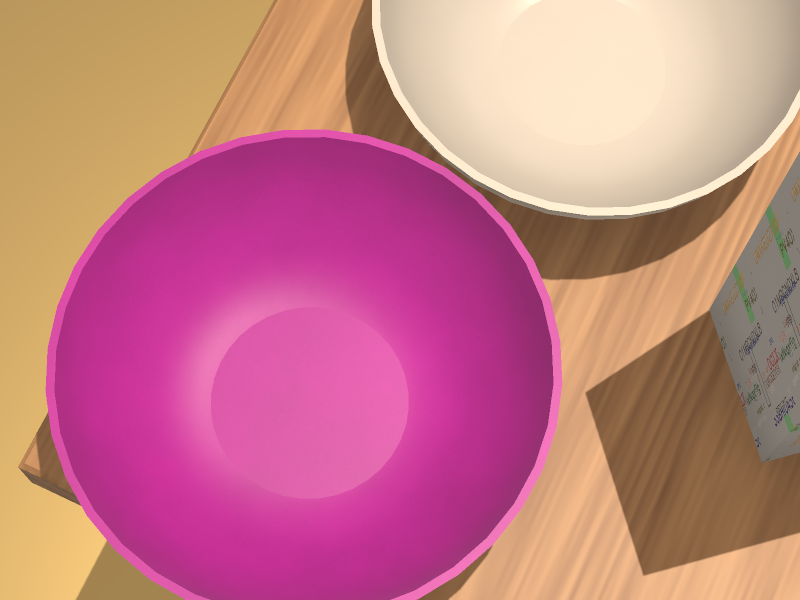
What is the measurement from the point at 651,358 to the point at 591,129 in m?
0.093

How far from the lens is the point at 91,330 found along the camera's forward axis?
24.23 inches

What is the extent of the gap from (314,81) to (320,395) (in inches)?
5.05

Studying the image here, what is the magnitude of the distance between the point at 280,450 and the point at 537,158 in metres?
0.149

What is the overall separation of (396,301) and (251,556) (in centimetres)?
11.0

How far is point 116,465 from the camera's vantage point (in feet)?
1.997

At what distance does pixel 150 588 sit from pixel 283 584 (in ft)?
2.861

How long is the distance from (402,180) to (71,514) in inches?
35.57

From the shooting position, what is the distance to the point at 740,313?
2.022ft

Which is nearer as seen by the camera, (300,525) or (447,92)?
(300,525)

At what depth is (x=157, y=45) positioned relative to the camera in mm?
1598

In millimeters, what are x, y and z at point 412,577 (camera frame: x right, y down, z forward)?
(4, 93, 587)

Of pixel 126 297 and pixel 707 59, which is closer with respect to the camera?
pixel 126 297

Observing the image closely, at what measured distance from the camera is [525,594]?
62.2cm

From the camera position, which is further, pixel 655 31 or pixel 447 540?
pixel 655 31

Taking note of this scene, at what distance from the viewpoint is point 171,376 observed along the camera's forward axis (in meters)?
0.638

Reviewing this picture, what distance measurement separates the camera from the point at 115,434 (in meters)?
0.615

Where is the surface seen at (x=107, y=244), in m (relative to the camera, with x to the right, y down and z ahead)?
(-0.102, -0.019, 0.613)

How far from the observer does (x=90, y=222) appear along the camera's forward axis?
1543mm

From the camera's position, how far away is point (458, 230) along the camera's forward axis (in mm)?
629

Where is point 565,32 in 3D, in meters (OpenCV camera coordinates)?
(0.065, -0.105, 0.688)
